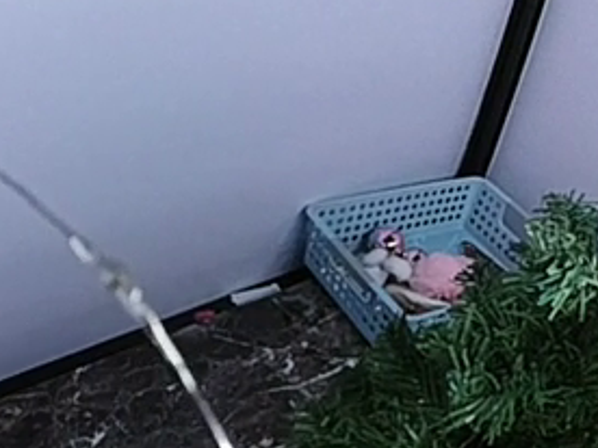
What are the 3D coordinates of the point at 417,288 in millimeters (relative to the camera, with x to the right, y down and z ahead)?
(137, 74, 853)

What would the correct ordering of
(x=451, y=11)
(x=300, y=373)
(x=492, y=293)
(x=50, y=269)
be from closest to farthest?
(x=492, y=293) < (x=50, y=269) < (x=300, y=373) < (x=451, y=11)

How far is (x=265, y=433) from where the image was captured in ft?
2.257

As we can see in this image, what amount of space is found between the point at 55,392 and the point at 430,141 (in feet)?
1.882

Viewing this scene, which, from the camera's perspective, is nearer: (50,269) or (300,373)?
(50,269)

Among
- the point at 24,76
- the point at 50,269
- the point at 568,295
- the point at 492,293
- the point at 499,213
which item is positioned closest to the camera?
the point at 568,295

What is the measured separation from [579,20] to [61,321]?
715 millimetres

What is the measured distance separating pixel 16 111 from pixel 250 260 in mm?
369

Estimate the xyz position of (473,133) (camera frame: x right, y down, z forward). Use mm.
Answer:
(246, -130, 1030)

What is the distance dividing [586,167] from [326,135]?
1.192 feet

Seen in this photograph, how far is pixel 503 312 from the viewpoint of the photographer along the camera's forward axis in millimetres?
339

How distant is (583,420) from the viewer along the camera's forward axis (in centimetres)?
32.0

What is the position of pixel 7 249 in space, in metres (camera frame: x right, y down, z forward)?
(-0.259, 0.020, 0.628)

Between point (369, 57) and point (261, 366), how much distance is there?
35.4 cm

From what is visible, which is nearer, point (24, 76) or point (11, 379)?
point (24, 76)

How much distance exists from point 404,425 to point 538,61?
0.741m

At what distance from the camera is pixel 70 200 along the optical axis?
2.126 ft

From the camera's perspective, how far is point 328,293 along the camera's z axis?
87.4 cm

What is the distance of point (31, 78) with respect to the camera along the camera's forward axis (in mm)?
558

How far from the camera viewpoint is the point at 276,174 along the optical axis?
812mm

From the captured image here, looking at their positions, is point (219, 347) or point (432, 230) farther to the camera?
point (432, 230)

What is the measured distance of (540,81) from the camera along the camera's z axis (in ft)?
3.137

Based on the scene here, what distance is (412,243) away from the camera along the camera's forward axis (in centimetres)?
98.4
